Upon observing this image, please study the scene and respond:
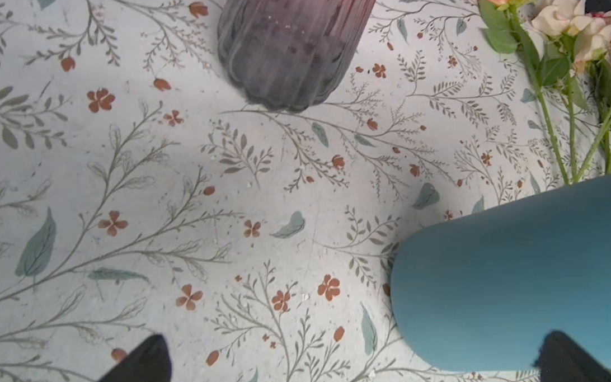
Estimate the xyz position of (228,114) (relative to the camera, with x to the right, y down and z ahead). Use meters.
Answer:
(-0.056, -0.055, 0.291)

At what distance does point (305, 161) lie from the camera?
0.991 ft

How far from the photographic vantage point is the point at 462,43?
41.4cm

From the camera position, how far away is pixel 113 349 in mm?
232

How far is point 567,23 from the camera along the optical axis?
0.45 meters

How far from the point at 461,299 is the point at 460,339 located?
2.7cm

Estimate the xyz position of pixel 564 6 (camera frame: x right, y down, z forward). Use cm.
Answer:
(35.6, -23.6, 44.9)

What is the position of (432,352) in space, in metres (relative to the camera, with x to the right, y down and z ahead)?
(0.087, 0.100, 0.258)

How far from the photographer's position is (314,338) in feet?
0.88

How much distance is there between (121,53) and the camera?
10.93 inches

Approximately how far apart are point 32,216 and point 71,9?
0.14 metres

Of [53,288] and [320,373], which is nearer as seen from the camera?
[53,288]

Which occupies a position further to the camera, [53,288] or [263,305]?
[263,305]

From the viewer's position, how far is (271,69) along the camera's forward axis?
0.26 m

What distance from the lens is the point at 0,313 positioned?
221 mm

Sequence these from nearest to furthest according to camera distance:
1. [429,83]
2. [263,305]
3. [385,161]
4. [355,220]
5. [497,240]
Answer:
[497,240]
[263,305]
[355,220]
[385,161]
[429,83]

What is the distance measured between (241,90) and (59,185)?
130 millimetres

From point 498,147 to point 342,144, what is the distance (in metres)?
0.19

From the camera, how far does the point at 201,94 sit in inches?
11.37

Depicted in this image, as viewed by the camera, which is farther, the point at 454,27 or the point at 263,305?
the point at 454,27

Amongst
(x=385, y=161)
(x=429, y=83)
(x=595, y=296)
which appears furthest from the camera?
(x=429, y=83)

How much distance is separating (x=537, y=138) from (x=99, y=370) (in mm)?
448

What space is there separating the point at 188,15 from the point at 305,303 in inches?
8.96
